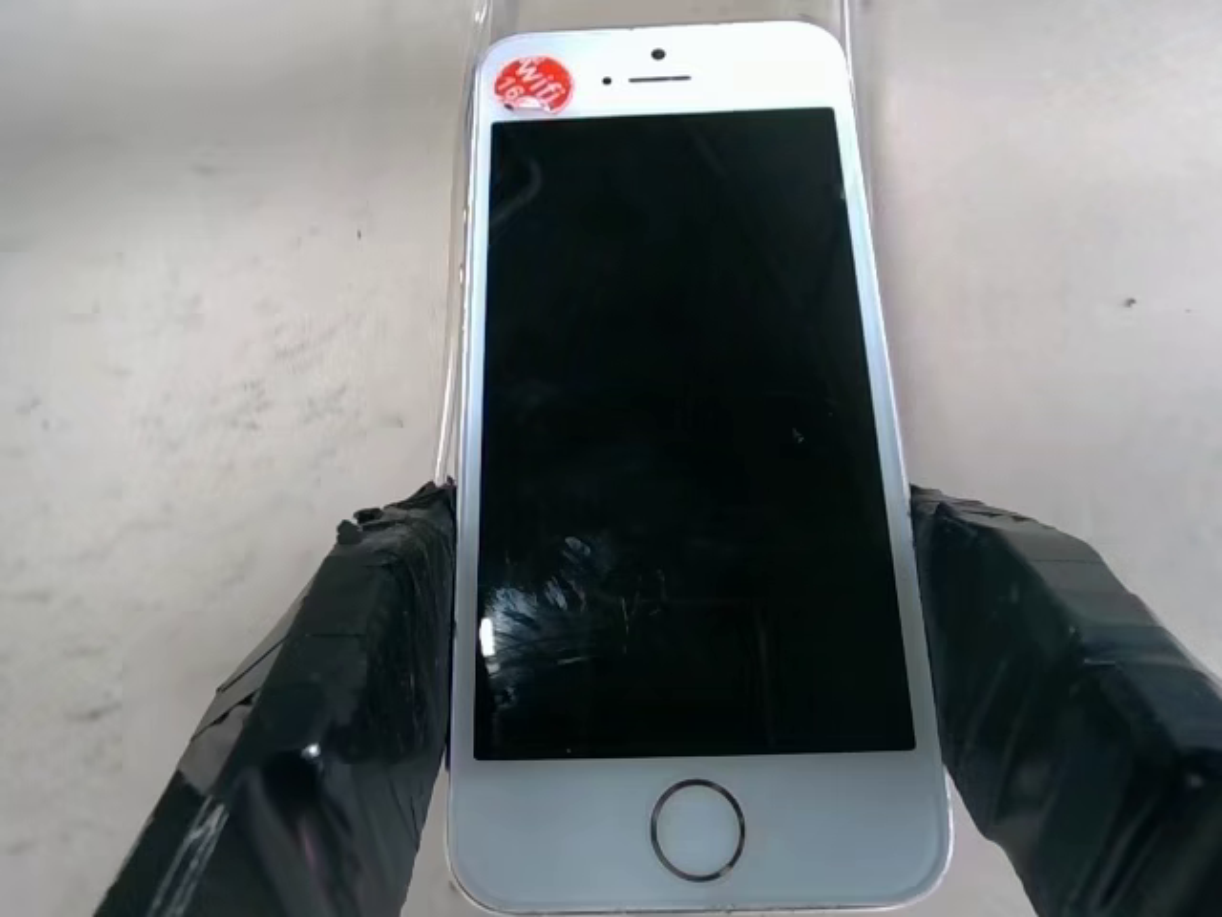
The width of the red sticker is 1.1 centimetres.
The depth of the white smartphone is 8.6 centimetres.
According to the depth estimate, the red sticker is 11.2 centimetres from the camera.
